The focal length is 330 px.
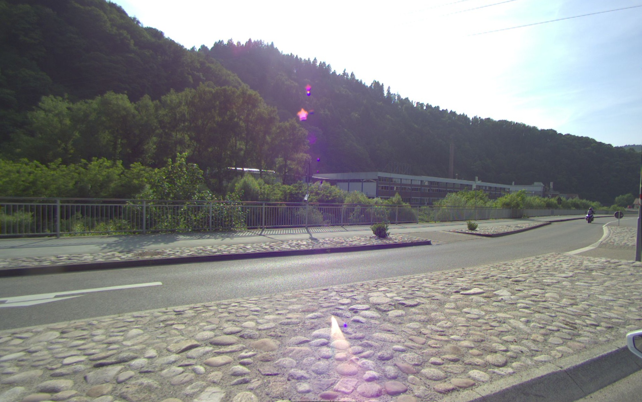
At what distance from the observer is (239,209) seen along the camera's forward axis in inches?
561

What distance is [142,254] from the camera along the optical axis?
7900 mm

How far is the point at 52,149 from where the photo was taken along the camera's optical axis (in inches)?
2143

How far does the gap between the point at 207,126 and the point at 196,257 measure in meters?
68.2

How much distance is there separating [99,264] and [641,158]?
1375cm

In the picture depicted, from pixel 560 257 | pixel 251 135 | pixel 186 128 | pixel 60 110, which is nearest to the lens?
pixel 560 257

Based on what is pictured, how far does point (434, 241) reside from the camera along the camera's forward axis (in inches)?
506

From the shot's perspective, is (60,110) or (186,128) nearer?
(60,110)

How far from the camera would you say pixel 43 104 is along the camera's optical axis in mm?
57700

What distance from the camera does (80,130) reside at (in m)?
60.5

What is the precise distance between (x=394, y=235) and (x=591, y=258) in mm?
6447

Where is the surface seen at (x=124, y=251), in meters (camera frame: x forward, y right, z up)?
(8.31, -5.01, -1.16)

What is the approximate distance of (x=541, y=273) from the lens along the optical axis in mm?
6046

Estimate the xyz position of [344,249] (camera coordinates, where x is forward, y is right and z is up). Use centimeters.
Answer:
(1022, 66, -138)

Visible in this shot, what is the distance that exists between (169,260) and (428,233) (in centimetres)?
1123

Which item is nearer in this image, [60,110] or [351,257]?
[351,257]

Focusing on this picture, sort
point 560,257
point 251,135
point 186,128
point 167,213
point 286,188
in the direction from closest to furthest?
point 560,257, point 167,213, point 286,188, point 186,128, point 251,135

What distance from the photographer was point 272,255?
29.4ft

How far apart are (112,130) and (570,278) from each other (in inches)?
2874

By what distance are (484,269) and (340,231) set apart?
8.28 metres

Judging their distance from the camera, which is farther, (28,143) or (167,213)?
(28,143)

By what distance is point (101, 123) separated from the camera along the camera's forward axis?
209 feet

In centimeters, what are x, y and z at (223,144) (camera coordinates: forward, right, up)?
(7490, -2283, 1282)
